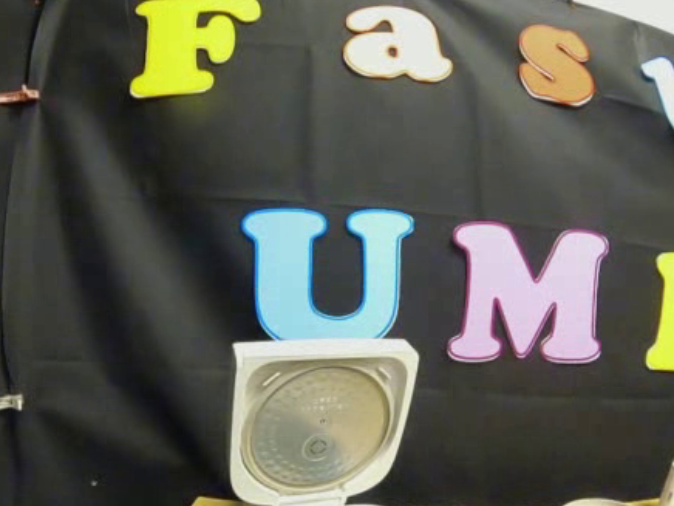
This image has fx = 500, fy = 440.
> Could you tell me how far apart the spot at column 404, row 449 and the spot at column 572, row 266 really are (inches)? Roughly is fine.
22 inches
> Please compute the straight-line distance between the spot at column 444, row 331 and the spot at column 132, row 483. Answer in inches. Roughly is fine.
30 inches
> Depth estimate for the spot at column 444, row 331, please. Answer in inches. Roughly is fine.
38 inches
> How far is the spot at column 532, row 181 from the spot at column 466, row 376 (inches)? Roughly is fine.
19 inches
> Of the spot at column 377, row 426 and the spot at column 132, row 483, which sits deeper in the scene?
the spot at column 132, row 483
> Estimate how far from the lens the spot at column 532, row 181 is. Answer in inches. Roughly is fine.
40 inches
